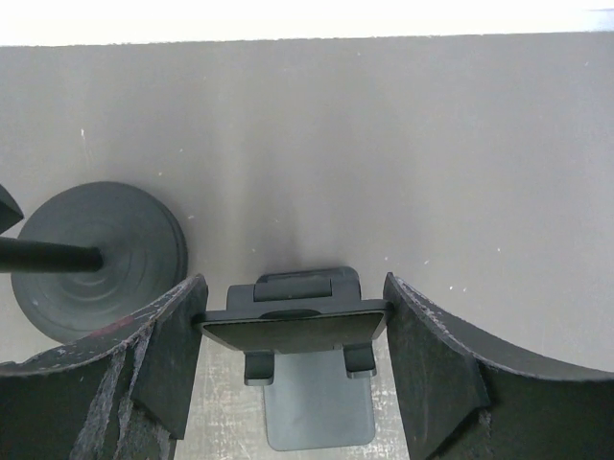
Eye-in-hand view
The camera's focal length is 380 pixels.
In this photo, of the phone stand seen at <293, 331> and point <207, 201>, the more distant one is point <207, 201>.
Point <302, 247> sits 272 millimetres from the camera.
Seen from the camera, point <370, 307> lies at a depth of 125 millimetres.
